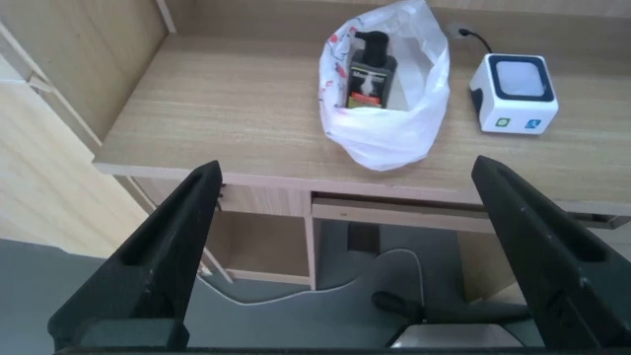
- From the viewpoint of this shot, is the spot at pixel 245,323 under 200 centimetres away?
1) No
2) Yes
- 2
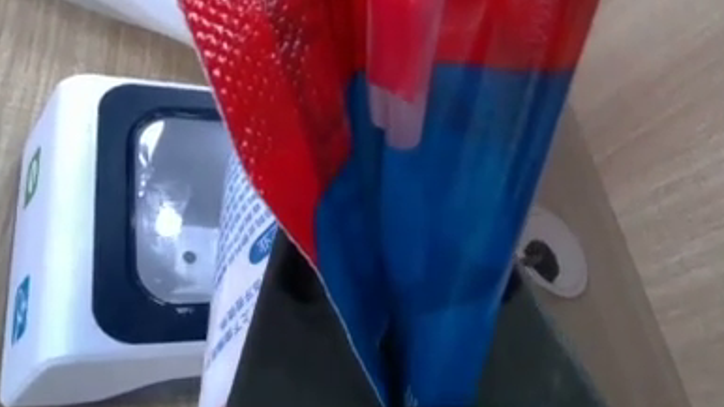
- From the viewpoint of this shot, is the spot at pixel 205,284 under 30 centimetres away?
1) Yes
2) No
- 1
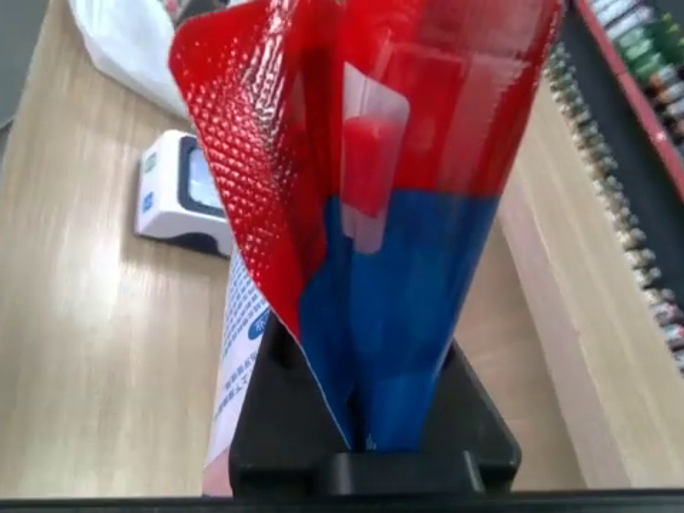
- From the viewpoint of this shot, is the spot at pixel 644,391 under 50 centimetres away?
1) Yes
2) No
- 1
